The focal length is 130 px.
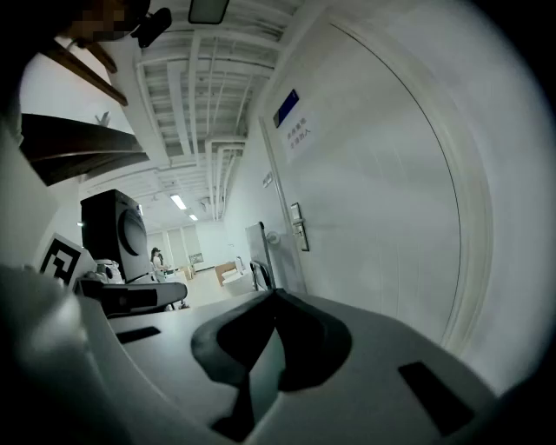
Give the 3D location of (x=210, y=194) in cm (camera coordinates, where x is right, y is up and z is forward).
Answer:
(-161.2, 75.0, 291.0)

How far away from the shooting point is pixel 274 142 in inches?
35.38

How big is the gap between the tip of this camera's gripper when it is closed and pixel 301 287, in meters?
1.02

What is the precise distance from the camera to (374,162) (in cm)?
39.0

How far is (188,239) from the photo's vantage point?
4920mm

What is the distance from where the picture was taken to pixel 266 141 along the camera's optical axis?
998 mm

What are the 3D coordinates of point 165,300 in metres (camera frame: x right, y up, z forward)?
(-0.131, -0.087, 0.112)

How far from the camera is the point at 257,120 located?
1.07 meters

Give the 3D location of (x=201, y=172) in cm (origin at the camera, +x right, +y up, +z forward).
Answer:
(-146.1, 101.0, 219.7)

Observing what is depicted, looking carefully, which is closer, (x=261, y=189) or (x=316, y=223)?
(x=316, y=223)

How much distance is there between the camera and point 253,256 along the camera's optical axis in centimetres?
150.2

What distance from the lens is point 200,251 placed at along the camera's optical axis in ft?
16.50

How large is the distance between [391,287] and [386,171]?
0.45 meters

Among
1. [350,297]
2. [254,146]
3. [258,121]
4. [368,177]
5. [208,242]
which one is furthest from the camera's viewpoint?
[208,242]

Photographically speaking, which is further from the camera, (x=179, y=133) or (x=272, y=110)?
(x=179, y=133)

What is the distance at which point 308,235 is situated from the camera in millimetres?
812

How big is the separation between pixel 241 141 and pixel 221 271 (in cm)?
326.0

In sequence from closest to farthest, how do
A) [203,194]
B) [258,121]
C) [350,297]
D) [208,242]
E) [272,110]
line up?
[350,297] → [272,110] → [258,121] → [203,194] → [208,242]

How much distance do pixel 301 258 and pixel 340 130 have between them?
2.674ft

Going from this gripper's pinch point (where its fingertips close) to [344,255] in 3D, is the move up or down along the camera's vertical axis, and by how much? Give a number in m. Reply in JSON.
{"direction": "down", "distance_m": 0.099}

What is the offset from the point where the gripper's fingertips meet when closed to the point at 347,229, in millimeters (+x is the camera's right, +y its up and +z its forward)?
(327, 32, 457)

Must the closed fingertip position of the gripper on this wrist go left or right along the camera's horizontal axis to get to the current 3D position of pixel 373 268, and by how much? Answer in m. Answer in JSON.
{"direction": "right", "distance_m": 0.417}

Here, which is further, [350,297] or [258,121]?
[258,121]

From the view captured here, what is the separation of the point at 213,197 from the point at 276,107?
2894 millimetres

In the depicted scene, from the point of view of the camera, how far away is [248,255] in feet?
8.76

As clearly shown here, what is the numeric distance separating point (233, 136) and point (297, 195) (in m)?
1.24

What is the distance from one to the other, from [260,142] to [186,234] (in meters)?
5.40
